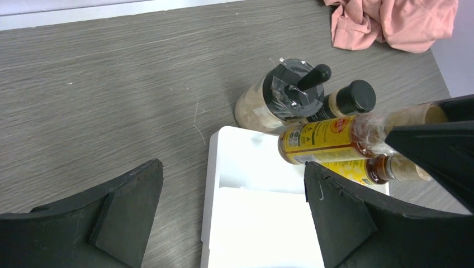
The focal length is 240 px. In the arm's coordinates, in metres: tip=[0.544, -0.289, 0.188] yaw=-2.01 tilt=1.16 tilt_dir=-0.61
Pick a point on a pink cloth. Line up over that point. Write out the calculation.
Pink cloth: at (407, 23)
Spot straight below the gripper: (187, 181)
Error right in the picture ≈ 0.346 m
Error up in the picture ≈ 0.268 m
Picture right, in the arm's axes = (cos(yaw), sin(yaw)) = (cos(-2.01), sin(-2.01)) = (-0.425, -0.905)
Picture up, in the arm's axes = (-sin(yaw), cos(yaw)) = (0.905, -0.425)
Move = error right × picture right + error up × picture up = 0.346 × (-0.425, -0.905) + 0.268 × (0.905, -0.425) = (0.095, -0.427) m
Target = tip + move = (0.544, -0.289) + (0.095, -0.427) = (0.639, -0.716) m
Distance to move = √(0.095² + (-0.427)²) = 0.437 m
Lined up before moving (within 0.02 m)? 0.437 ≥ 0.02, so no
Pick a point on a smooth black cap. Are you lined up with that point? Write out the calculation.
Smooth black cap: at (356, 99)
Spot straight below the gripper: (187, 181)
Error right in the picture ≈ 0.169 m
Error up in the picture ≈ 0.089 m
Picture right, in the arm's axes = (cos(yaw), sin(yaw)) = (cos(-2.01), sin(-2.01)) = (-0.425, -0.905)
Picture up, in the arm's axes = (-sin(yaw), cos(yaw)) = (0.905, -0.425)
Move = error right × picture right + error up × picture up = 0.169 × (-0.425, -0.905) + 0.089 × (0.905, -0.425) = (0.009, -0.191) m
Target = tip + move = (0.544, -0.289) + (0.009, -0.191) = (0.553, -0.480) m
Distance to move = √(0.009² + (-0.191)²) = 0.191 m
Lined up (within 0.02 m)? 0.191 ≥ 0.02, so no
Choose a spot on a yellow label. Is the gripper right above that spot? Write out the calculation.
Yellow label: at (351, 170)
Spot straight below the gripper: (187, 181)
Error right in the picture ≈ 0.177 m
Error up in the picture ≈ 0.011 m
Picture right, in the arm's axes = (cos(yaw), sin(yaw)) = (cos(-2.01), sin(-2.01)) = (-0.425, -0.905)
Picture up, in the arm's axes = (-sin(yaw), cos(yaw)) = (0.905, -0.425)
Move = error right × picture right + error up × picture up = 0.177 × (-0.425, -0.905) + 0.011 × (0.905, -0.425) = (-0.065, -0.165) m
Target = tip + move = (0.544, -0.289) + (-0.065, -0.165) = (0.479, -0.454) m
Distance to move = √((-0.065)² + (-0.165)²) = 0.177 m
Lined up (within 0.02 m)? 0.177 ≥ 0.02, so no
